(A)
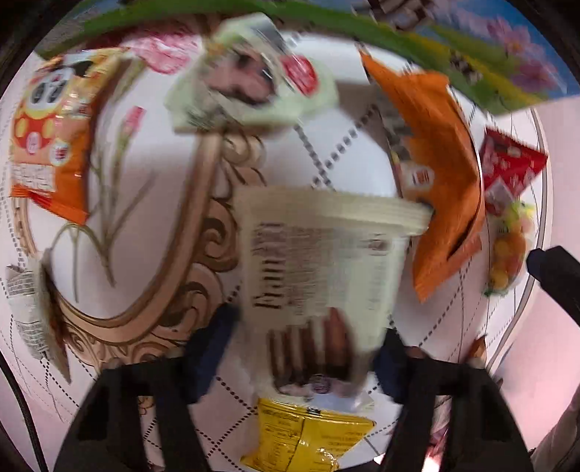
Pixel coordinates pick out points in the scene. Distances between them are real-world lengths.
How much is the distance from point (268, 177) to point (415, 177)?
approx. 6.8 cm
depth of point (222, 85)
approx. 8.2 cm
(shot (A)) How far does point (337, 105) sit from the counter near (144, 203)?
approx. 9.7 cm
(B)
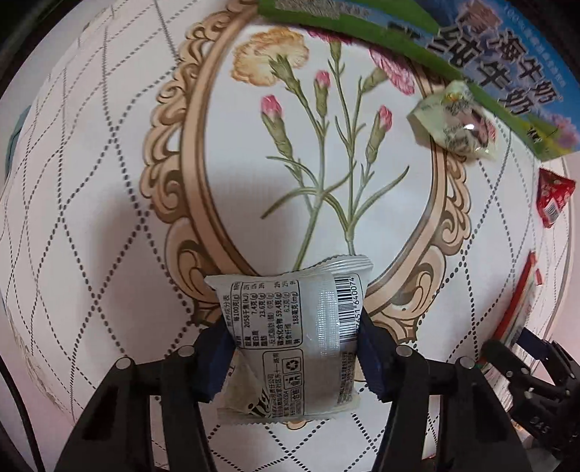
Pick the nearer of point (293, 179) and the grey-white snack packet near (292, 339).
the grey-white snack packet near (292, 339)
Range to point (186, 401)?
approx. 4.7 cm
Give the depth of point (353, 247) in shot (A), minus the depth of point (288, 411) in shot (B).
-2.8 cm
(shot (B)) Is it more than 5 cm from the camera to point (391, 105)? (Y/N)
Y
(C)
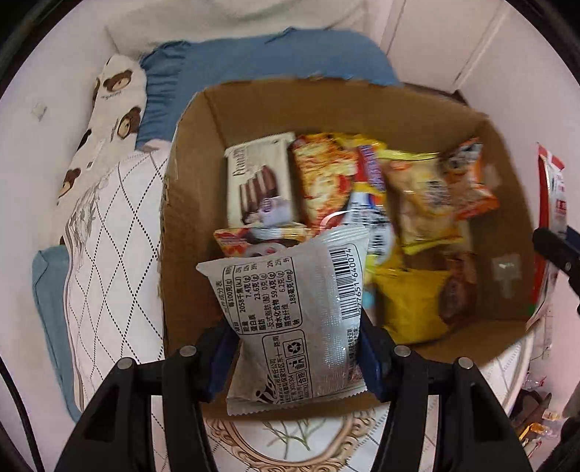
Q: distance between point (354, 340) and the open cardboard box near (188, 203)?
approx. 15.0 cm
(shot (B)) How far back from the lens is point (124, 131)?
approx. 10.6 cm
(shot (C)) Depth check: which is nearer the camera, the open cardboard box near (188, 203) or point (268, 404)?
point (268, 404)
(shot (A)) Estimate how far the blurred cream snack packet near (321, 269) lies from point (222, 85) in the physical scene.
approx. 8.9 cm
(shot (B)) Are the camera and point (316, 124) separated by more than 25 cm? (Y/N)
N
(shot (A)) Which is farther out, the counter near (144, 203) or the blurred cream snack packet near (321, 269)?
the counter
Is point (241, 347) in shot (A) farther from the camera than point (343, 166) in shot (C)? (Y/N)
N
